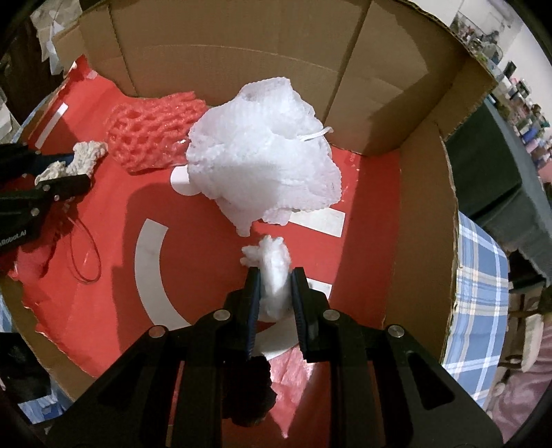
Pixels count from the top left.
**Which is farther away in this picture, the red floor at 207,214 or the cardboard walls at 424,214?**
The red floor

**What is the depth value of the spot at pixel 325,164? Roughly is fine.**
About 119 mm

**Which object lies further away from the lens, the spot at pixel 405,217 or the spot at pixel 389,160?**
The spot at pixel 389,160

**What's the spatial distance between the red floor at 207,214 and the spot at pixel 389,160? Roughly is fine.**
About 152 mm

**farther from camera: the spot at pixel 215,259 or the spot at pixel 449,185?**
The spot at pixel 215,259

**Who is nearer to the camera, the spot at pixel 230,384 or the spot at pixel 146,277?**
The spot at pixel 230,384

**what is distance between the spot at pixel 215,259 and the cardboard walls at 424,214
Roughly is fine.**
About 133 mm

